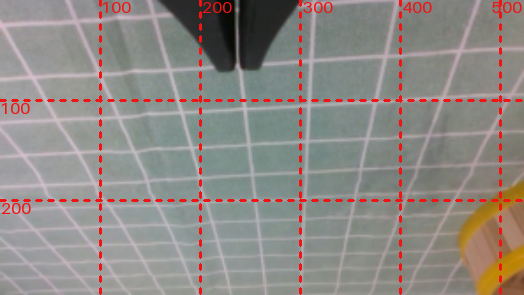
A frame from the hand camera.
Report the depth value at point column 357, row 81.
Around 0.275 m.
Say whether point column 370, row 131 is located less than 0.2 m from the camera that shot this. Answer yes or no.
No.
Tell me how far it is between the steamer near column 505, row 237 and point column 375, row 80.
Around 0.220 m.
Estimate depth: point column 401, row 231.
Around 0.436 m.
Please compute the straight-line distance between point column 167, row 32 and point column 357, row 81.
Around 0.134 m.
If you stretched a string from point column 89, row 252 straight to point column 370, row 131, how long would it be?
Around 0.352 m.
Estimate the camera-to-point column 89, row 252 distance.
Around 0.456 m.
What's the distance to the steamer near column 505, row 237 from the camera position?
Around 0.369 m.
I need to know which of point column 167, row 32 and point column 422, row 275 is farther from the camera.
Point column 422, row 275.
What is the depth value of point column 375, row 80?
Around 0.275 m.
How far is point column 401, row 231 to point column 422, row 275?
Around 0.131 m.
